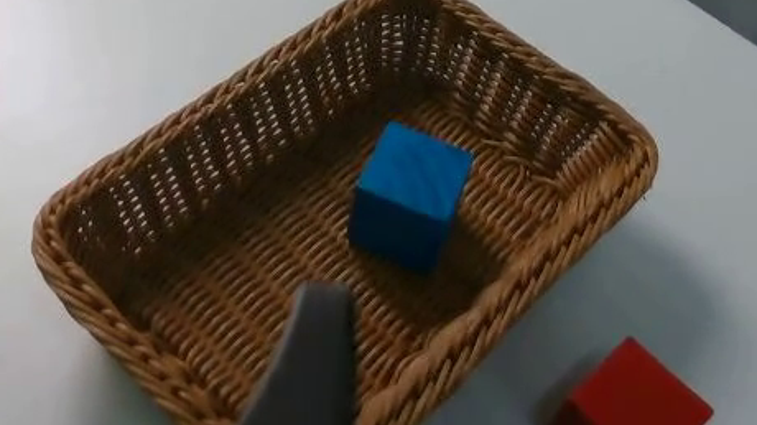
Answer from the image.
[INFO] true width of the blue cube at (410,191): 5.3 centimetres
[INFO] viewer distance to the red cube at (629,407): 45.4 centimetres
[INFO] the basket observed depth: 54.4 centimetres
